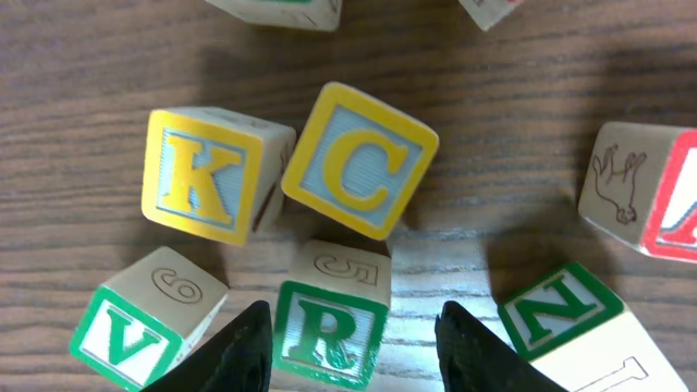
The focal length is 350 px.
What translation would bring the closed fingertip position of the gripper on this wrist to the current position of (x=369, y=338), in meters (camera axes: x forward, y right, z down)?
(0.000, 0.006, 0.004)

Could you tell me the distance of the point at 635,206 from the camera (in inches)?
3.27

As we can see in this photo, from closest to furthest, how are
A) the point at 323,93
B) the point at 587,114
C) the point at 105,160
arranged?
the point at 323,93 < the point at 587,114 < the point at 105,160

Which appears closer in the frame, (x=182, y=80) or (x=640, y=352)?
(x=640, y=352)

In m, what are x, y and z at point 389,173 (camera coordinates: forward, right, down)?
(0.083, 0.009, -0.005)

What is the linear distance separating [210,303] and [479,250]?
0.303ft

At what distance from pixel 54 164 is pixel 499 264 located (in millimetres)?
162

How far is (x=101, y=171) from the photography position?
0.127m

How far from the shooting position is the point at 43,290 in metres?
0.144

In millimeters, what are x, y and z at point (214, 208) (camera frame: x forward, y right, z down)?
(91, -35, 3)

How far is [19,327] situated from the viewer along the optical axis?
0.493 ft

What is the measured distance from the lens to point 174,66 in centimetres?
11.4

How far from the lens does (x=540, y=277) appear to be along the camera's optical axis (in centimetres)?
11.6

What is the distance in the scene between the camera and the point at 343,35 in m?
0.106

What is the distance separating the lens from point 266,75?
0.111 metres

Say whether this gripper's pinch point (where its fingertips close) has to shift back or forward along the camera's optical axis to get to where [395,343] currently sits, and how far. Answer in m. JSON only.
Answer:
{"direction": "forward", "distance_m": 0.034}

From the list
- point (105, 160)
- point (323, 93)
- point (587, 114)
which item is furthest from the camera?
point (105, 160)

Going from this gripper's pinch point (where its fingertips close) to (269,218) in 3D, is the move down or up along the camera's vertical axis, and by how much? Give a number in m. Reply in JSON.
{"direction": "up", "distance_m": 0.027}

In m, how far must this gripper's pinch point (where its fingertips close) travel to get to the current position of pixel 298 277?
0.018

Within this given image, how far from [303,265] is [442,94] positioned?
0.066 metres

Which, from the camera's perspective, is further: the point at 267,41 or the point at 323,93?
the point at 267,41

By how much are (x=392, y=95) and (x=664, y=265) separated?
0.330 feet

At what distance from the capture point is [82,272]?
13.9cm

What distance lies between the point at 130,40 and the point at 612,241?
0.167 meters

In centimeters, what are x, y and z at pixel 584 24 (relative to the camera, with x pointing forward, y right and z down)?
(9.7, 6.4, -4.8)

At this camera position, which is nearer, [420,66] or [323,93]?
[323,93]

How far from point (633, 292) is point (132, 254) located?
0.176 m
